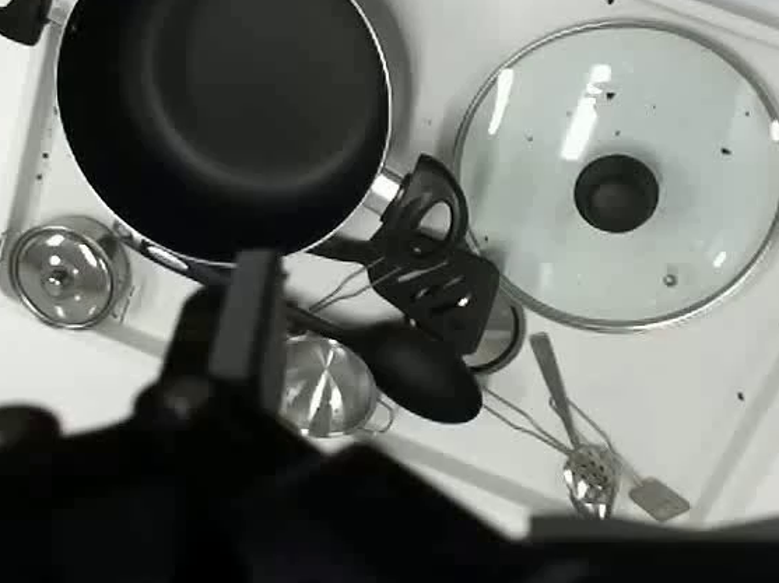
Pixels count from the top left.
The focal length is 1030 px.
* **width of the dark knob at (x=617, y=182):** 2.4 inches.
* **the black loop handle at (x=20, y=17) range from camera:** 29.5 inches.
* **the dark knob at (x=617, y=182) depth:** 29.4 inches.
